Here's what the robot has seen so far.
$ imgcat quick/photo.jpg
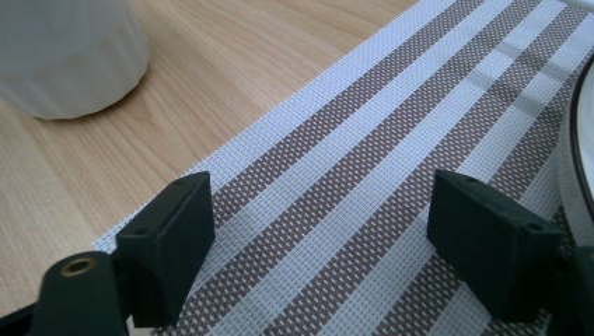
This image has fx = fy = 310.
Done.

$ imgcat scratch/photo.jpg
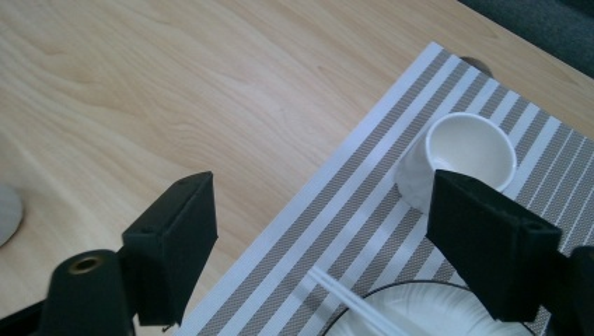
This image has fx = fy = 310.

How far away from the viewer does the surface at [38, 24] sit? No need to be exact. The distance from the camera to the surface at [38, 24] is 32 cm.
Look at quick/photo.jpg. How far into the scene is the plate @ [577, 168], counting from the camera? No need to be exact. From where the picture was taken, the plate @ [577, 168] is about 8 cm away.
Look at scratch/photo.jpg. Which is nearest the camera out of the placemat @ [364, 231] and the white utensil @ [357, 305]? Comparing the placemat @ [364, 231] with the white utensil @ [357, 305], the nearer to the camera is the white utensil.
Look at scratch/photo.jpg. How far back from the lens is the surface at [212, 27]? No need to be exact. The camera sees the surface at [212, 27] at a depth of 32 cm.
